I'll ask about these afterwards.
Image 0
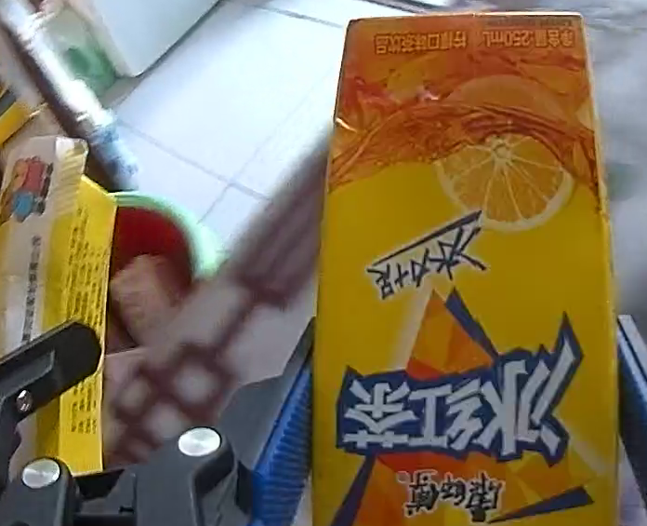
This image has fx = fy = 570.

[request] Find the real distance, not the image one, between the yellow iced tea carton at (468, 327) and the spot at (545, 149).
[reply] 3.8 cm.
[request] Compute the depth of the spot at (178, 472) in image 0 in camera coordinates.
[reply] 7.9 cm.
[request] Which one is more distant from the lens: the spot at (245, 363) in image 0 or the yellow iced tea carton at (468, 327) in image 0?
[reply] The spot at (245, 363) in image 0.
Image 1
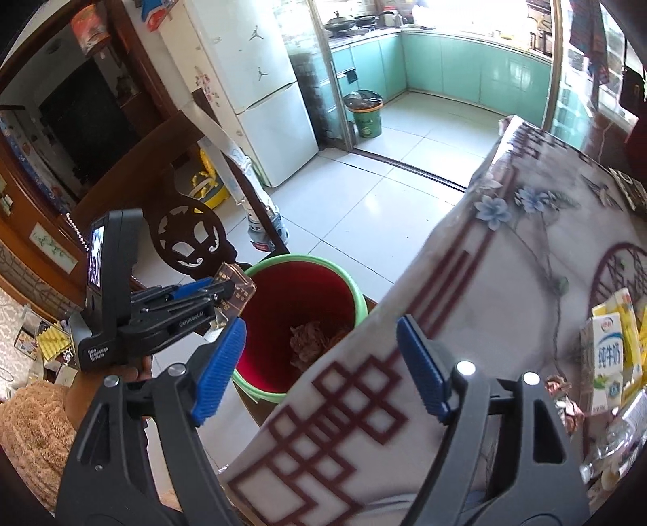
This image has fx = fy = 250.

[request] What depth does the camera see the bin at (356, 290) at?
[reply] 35.7 cm.
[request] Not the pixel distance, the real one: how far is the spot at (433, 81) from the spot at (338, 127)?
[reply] 139.8 cm.
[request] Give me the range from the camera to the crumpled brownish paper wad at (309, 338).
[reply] 51.3 cm.
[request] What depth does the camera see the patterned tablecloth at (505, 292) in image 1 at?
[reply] 22.6 cm.
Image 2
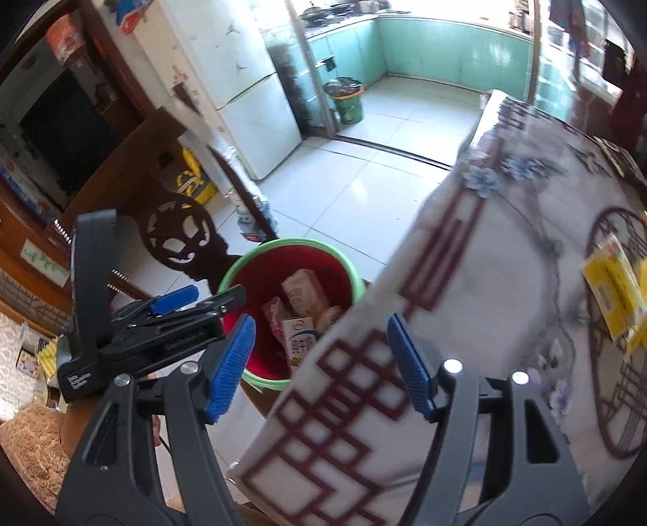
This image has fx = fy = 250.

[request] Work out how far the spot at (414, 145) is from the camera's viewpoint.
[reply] 145.2 cm.
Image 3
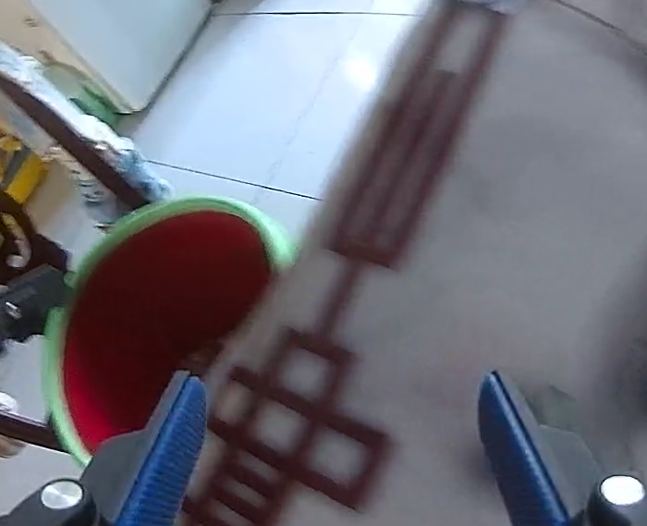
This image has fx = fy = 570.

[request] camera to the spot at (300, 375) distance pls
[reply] 26.6 cm.
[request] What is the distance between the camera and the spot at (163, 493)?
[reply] 8.9 cm.
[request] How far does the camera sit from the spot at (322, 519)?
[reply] 23.2 cm.
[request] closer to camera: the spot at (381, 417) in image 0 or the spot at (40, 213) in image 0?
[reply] The spot at (381, 417) in image 0.
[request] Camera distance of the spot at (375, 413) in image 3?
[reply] 24.4 cm.
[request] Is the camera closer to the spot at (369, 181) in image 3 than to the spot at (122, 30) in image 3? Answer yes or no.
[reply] Yes.
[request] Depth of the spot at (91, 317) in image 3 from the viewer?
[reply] 47.5 cm.
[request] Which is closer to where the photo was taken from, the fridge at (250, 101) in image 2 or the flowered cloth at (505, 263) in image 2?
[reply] The flowered cloth.
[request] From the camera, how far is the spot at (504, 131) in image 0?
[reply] 10.8 cm.
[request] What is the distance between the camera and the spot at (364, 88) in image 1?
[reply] 181.1 cm.
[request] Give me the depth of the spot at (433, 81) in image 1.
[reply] 194.5 cm.
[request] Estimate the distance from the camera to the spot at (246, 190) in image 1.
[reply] 53.9 cm.
